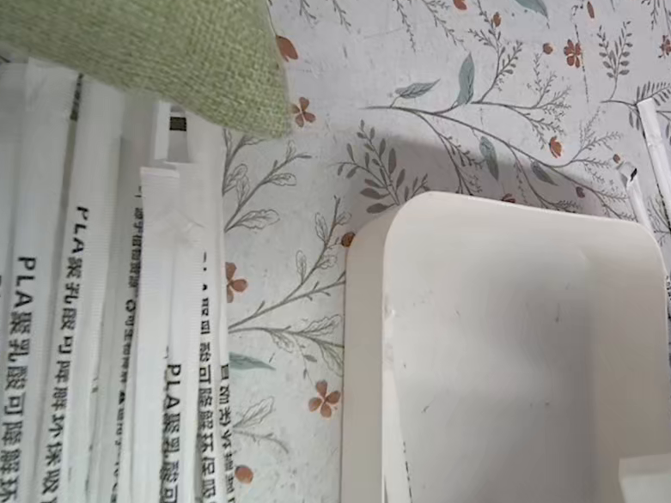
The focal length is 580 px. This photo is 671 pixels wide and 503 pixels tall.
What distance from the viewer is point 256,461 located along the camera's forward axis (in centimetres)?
22.8

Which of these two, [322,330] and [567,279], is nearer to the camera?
[322,330]

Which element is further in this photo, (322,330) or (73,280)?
(322,330)

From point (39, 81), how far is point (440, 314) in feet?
0.588

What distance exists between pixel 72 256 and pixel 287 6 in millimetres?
128

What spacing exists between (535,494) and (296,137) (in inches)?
7.84

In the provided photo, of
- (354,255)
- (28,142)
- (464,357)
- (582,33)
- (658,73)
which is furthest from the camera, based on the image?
(658,73)

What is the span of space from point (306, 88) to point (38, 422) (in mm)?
150

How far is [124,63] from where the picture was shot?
0.457ft

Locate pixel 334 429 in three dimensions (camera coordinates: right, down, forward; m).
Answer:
(0.000, 0.069, 0.244)

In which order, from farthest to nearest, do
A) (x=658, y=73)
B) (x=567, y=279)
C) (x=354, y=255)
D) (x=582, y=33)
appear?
1. (x=658, y=73)
2. (x=582, y=33)
3. (x=567, y=279)
4. (x=354, y=255)

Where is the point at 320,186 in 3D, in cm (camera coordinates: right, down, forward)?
(-0.6, -2.6, 24.6)

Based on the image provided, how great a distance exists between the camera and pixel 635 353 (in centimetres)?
30.5

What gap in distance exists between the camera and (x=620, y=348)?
1.021ft

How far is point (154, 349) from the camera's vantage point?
0.197 metres

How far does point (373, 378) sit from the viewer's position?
21.6 cm

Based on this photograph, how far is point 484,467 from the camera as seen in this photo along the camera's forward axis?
0.879 ft

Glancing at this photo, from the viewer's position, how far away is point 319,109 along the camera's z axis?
0.246 metres

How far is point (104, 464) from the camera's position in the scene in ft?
0.632

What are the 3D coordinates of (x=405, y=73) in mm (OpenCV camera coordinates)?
(33, -79, 268)

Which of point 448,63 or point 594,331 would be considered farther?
point 594,331

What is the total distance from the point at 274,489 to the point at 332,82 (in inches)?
6.24

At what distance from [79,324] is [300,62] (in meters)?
0.129
